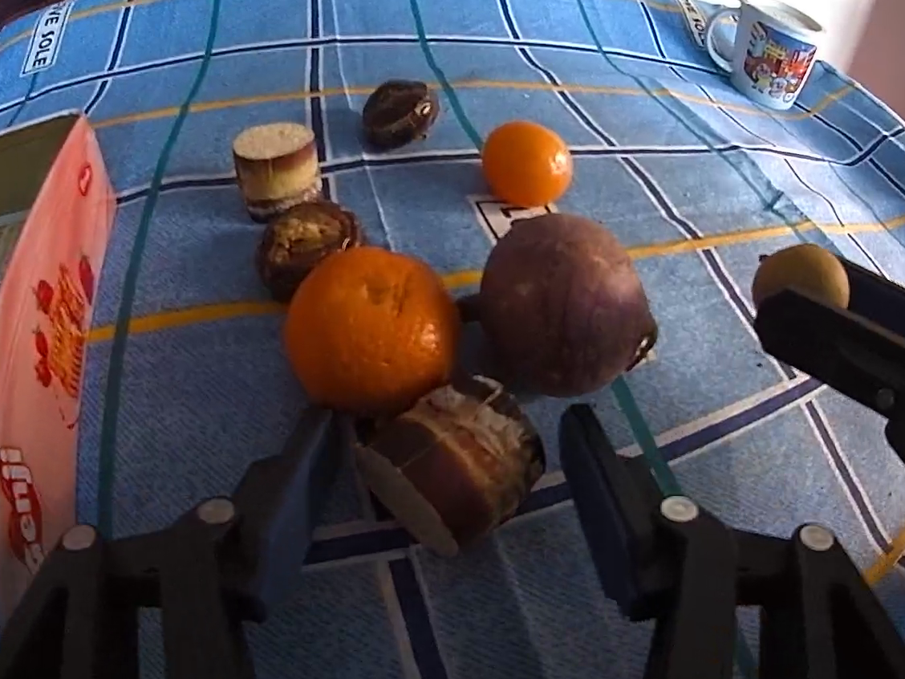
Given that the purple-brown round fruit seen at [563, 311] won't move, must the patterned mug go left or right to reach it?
Left

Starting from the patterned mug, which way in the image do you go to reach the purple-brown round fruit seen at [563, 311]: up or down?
Down

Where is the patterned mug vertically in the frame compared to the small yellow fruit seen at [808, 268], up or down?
Up

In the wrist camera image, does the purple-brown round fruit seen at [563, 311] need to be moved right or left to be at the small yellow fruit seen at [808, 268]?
Right

